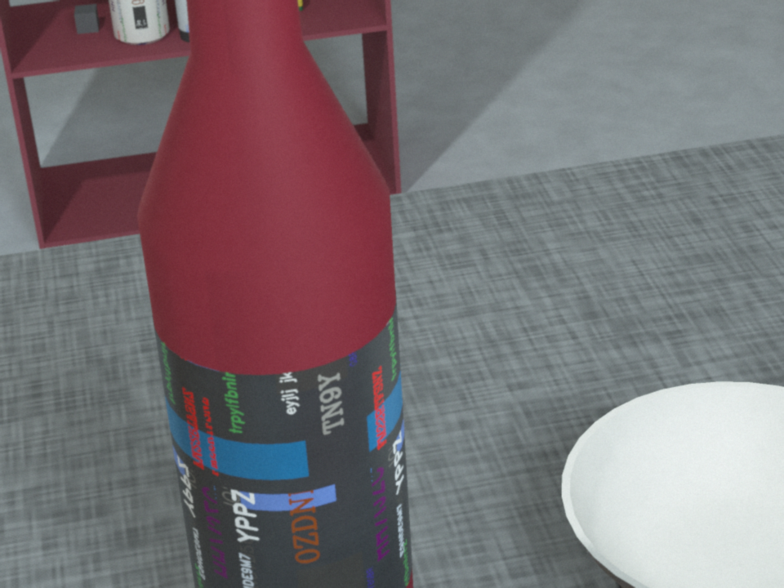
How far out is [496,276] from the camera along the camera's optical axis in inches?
31.75

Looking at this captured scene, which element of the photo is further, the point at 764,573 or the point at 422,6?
the point at 422,6

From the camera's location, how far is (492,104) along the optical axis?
2.595 m

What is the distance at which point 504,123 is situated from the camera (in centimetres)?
254.1

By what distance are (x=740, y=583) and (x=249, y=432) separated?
21.4cm

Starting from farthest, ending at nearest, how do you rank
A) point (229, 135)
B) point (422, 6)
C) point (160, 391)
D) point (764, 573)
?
1. point (422, 6)
2. point (160, 391)
3. point (764, 573)
4. point (229, 135)

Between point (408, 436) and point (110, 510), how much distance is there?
0.417 ft

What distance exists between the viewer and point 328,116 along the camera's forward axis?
18.80 inches

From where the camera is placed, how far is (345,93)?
8.709 ft

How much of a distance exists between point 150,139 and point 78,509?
6.311 feet

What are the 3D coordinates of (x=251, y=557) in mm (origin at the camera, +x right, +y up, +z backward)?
(-45, -84, -533)

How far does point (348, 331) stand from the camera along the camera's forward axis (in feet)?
1.620

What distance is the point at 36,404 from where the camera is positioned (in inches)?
29.08

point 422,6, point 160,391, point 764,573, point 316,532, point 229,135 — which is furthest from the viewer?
point 422,6

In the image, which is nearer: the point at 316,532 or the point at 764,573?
the point at 316,532

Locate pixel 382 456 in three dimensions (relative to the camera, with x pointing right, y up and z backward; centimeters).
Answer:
(-0.3, -5.1, -52.9)

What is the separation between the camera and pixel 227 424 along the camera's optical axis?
505 millimetres

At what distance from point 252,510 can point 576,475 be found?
0.158 metres

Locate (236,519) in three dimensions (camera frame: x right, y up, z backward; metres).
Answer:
(-0.049, -0.071, -0.526)

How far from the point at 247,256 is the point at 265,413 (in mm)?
54

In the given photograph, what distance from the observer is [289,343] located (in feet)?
1.596

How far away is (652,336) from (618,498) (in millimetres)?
130

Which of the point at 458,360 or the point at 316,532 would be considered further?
the point at 458,360
